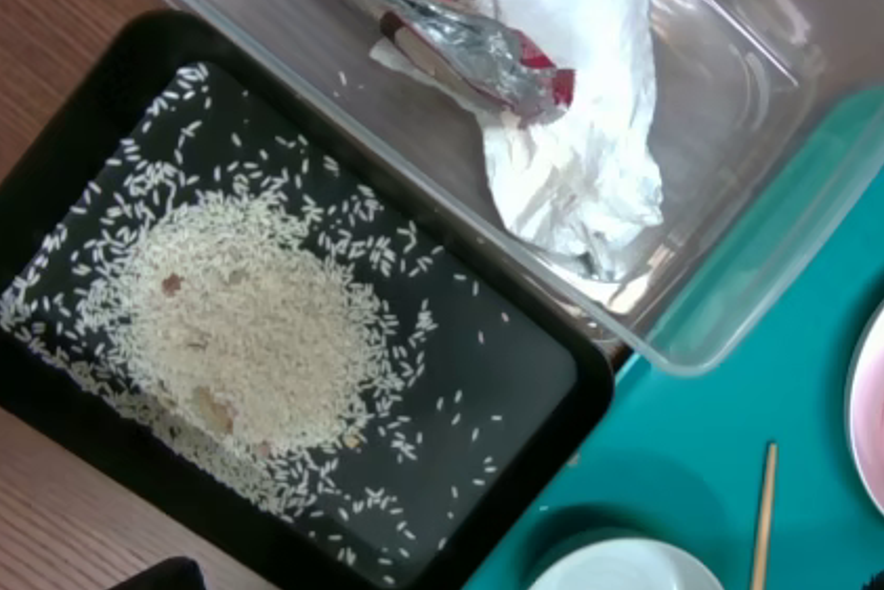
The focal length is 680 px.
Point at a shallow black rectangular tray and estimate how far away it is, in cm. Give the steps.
Pixel: (169, 40)
Edge pixels: (24, 156), (502, 532)
Size in pixels = √((502 - 24)² + (532 - 156)²) = 608 px
True size ≈ 29.0 cm
Distance = focal length · true size / size in pixels = 680 · 29.0 / 608 = 32.4 cm
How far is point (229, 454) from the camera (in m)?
0.348
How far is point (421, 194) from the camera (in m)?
0.344
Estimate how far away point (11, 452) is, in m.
0.333
